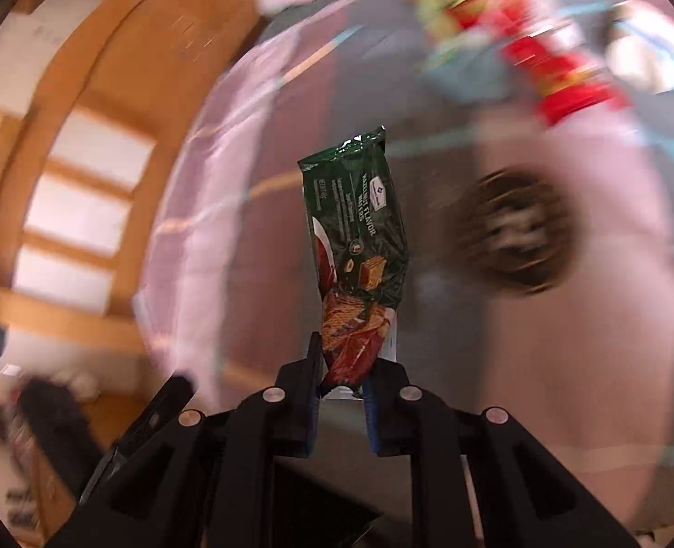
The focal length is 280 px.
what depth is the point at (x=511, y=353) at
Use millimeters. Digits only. 130
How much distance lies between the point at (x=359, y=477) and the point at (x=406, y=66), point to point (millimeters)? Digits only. 358
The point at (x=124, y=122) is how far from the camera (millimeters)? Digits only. 386
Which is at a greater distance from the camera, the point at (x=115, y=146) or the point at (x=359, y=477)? point at (x=115, y=146)
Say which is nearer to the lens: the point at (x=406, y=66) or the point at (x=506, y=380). point at (x=506, y=380)
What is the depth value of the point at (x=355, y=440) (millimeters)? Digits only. 176
